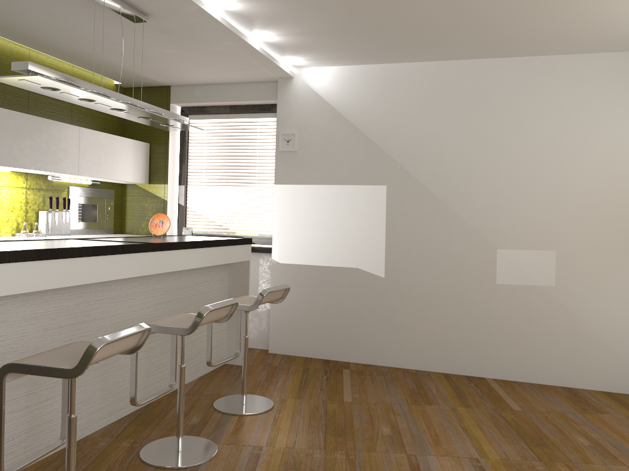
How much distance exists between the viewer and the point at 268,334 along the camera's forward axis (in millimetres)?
5546

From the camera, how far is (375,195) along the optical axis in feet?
16.7

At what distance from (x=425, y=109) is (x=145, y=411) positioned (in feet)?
11.0

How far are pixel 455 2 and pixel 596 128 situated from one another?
1.78 meters

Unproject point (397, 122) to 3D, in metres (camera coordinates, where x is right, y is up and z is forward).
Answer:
(0.75, 1.02, 5.01)

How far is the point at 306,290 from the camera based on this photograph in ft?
17.4

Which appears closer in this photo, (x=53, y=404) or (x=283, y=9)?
(x=53, y=404)

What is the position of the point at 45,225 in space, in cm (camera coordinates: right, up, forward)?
(-233, 8, 481)

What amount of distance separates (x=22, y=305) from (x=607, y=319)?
424 cm

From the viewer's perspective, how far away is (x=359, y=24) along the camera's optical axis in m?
4.04

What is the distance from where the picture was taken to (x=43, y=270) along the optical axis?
2.62 metres

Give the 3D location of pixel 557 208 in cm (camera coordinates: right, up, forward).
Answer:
(202, 23, 462)

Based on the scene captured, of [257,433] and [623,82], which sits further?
[623,82]

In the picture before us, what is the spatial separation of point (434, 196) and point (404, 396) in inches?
69.5

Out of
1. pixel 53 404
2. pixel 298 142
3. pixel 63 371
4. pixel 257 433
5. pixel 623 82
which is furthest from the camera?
pixel 298 142

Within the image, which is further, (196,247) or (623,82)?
(623,82)

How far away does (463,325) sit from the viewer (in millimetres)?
4870

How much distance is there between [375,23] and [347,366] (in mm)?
2910

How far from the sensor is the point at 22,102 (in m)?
4.70

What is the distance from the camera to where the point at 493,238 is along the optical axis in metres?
4.78

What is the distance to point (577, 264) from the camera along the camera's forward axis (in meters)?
4.59

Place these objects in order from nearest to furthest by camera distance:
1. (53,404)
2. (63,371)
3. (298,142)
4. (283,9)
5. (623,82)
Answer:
(63,371), (53,404), (283,9), (623,82), (298,142)

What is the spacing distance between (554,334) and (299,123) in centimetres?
293
